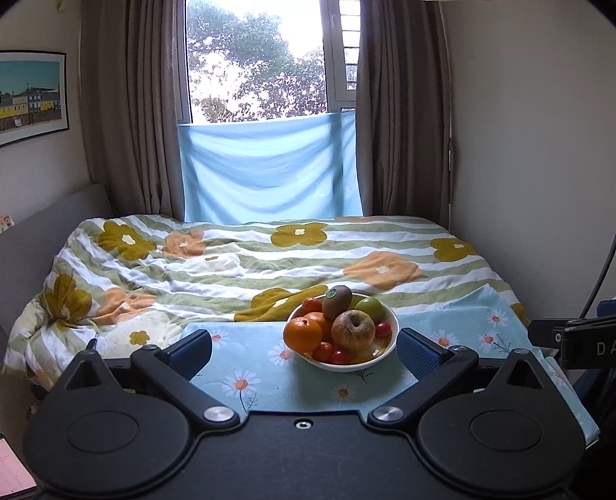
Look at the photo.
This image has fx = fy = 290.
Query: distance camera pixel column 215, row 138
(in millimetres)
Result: It's about 1558 mm away.
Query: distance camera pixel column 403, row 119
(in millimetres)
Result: It's about 1374 mm away.
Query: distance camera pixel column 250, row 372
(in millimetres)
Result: It's about 445 mm away.
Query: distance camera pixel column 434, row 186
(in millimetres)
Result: It's about 1525 mm away.
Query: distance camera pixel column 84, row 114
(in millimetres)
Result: It's about 1183 mm away.
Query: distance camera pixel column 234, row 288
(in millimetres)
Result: It's about 1020 mm away.
